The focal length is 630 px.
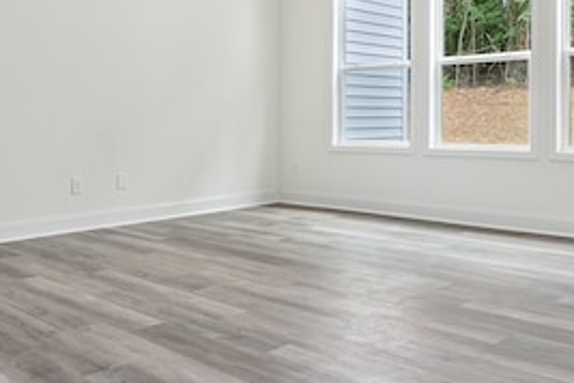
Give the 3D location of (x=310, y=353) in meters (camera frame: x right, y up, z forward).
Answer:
(0.09, -0.60, 2.47)

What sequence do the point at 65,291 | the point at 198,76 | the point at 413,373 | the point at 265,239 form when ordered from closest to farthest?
the point at 413,373
the point at 65,291
the point at 265,239
the point at 198,76

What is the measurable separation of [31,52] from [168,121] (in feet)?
4.47

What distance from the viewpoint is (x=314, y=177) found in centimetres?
641

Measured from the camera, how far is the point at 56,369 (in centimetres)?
231

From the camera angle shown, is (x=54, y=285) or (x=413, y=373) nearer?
(x=413, y=373)

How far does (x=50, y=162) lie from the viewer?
4829 mm

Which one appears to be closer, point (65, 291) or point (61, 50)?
point (65, 291)

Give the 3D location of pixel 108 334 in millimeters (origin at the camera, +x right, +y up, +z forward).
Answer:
(-743, -581, 2666)

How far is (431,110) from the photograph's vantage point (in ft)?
18.0

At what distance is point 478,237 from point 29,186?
11.0 feet

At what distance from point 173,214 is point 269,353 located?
3.38 meters

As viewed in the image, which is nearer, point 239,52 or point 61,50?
point 61,50

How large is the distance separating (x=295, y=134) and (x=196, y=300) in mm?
3622

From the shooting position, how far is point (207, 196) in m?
6.00

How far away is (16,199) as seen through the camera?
466 centimetres

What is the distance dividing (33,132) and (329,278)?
2.61m

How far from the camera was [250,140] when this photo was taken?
20.9ft

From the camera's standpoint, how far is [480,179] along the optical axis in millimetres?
5176

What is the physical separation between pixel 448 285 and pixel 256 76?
3.58m

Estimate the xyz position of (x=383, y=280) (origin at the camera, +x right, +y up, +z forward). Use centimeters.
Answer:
(52, -47, 352)

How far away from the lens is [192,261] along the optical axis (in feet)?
13.0

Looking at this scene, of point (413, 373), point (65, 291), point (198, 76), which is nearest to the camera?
point (413, 373)
